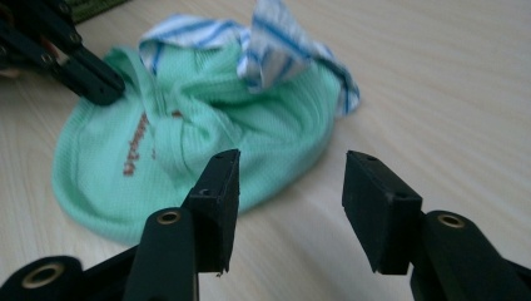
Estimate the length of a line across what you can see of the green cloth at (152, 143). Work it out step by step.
Real size ≈ 19.7 cm
Opposite edges: (56, 150), (331, 132)
Size in the image = √((331 − 56)² + (150 − 132)²) = 276 px
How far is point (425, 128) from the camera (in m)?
0.18
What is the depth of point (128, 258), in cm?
6.0
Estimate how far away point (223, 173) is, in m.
0.08
